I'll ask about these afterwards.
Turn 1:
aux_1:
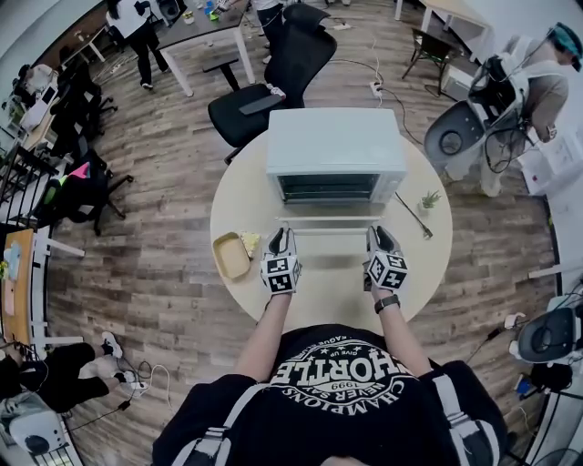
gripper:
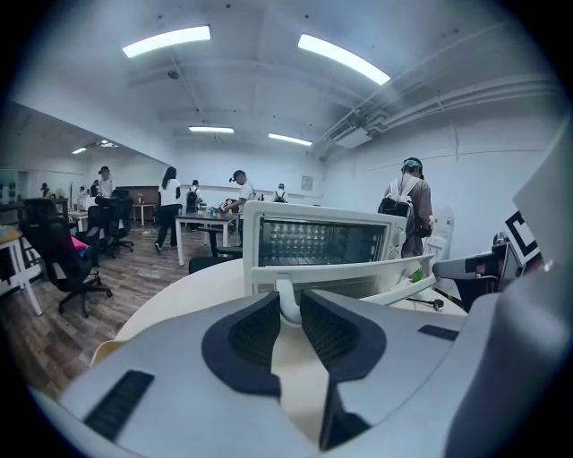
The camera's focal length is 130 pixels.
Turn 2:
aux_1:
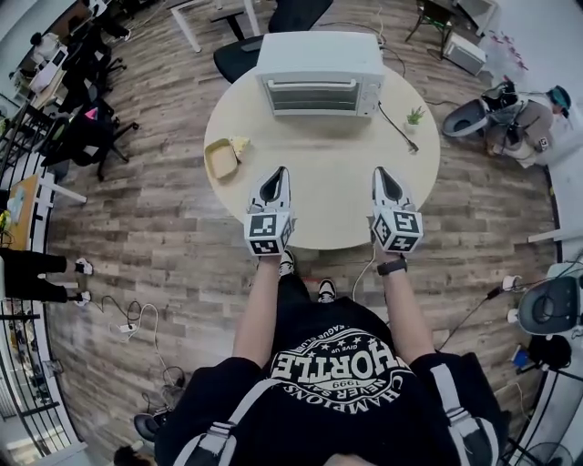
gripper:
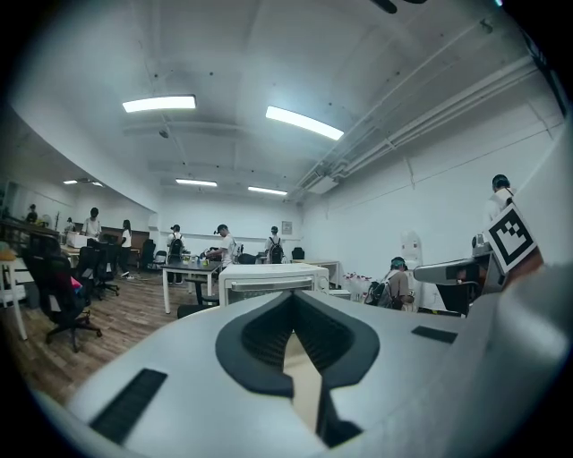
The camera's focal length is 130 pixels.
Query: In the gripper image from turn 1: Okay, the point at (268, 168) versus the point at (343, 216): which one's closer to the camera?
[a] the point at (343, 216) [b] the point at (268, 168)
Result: [a] the point at (343, 216)
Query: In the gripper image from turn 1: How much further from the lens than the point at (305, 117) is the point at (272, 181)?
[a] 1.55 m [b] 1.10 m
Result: [a] 1.55 m
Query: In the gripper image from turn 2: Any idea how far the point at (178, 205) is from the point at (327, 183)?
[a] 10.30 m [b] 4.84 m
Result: [b] 4.84 m
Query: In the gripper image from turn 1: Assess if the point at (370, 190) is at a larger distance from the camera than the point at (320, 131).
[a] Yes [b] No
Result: [b] No
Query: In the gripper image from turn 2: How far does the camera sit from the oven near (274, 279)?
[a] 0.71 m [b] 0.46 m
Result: [b] 0.46 m
